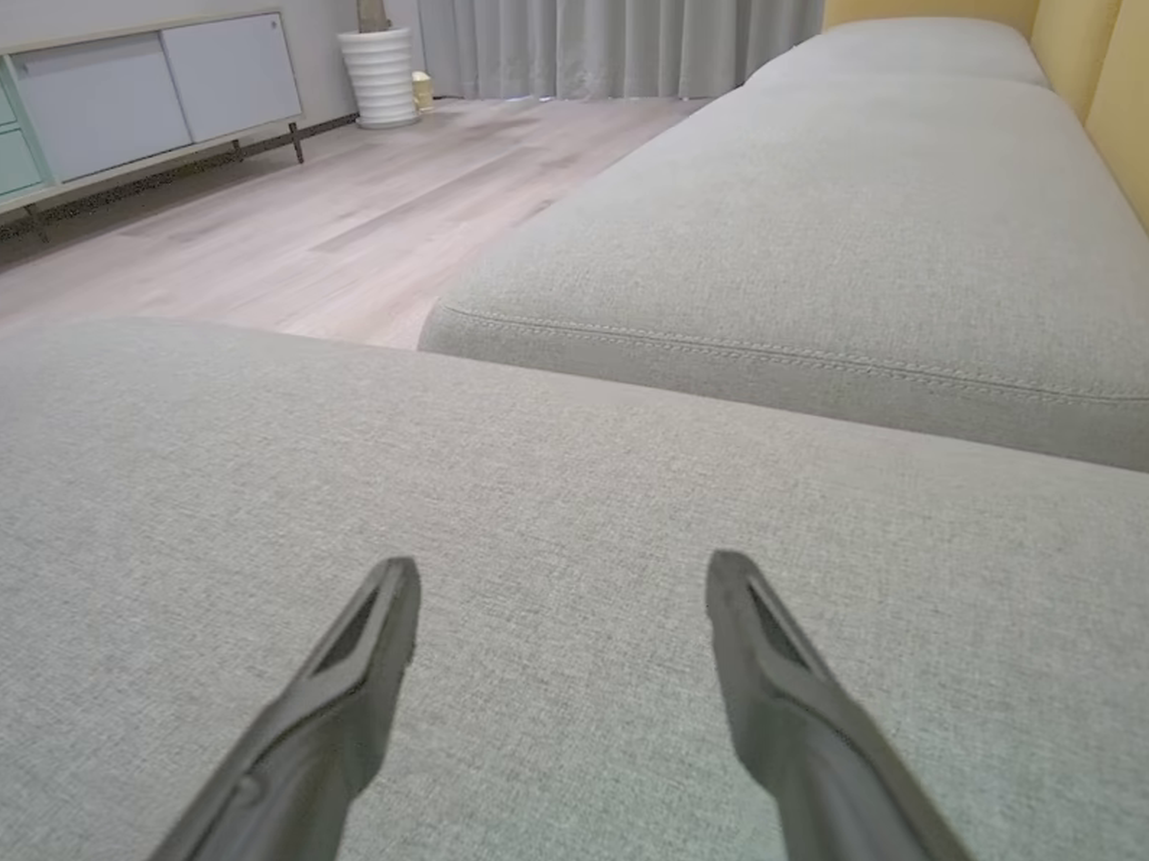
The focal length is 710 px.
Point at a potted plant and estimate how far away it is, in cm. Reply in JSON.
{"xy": [373, 48], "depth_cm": 300.4}
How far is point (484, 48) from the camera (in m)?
3.545
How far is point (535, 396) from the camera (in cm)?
34.8
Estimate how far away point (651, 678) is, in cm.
19.0
